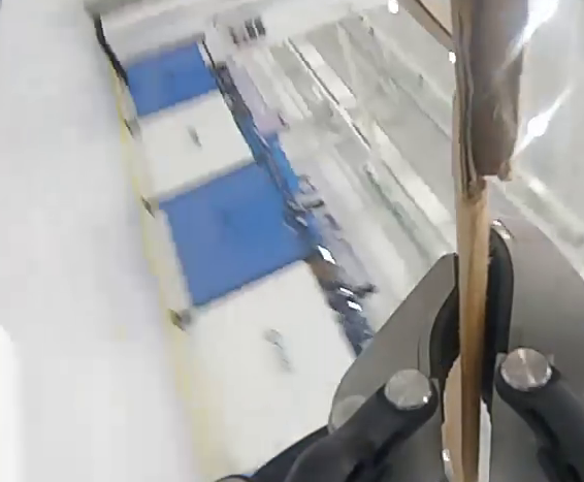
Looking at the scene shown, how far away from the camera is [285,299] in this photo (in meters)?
4.269

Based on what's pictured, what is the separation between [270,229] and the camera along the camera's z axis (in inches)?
180.68

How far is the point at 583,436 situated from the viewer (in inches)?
2.51

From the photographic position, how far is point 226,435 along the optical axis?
3889mm

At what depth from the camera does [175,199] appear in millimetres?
4947

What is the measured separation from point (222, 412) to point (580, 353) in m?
4.133

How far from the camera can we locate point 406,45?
507.7 centimetres

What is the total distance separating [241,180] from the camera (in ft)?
16.003

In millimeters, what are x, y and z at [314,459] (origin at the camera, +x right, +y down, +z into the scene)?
(3, 32, 75)

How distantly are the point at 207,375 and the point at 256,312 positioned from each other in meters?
0.598

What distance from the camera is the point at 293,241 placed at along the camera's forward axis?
14.719ft

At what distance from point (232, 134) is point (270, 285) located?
1621 mm

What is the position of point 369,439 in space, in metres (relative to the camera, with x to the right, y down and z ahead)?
(0.012, 0.031, 0.077)

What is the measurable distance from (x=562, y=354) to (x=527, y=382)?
15mm

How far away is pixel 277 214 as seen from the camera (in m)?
4.649

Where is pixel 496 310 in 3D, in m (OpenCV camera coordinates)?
(0.042, 0.014, 0.096)
